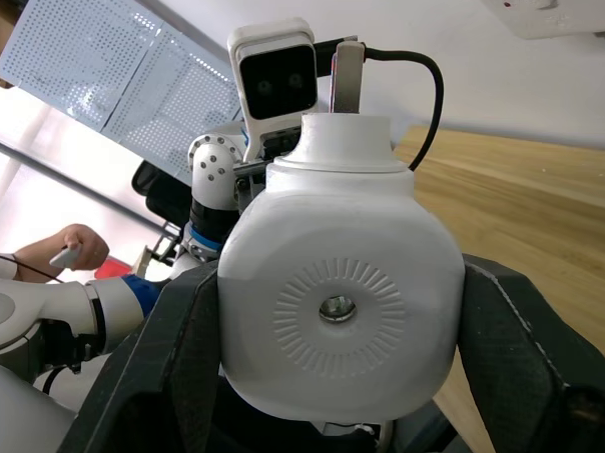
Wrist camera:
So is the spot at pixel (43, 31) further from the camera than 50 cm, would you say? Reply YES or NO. YES.
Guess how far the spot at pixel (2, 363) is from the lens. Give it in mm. ~243 mm.
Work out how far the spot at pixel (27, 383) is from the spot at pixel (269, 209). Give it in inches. ~9.7 in.
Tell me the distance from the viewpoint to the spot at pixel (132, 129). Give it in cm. ~144.1 cm.
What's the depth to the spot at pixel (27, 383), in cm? ~23.9 cm.
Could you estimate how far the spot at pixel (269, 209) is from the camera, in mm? ~86 mm.
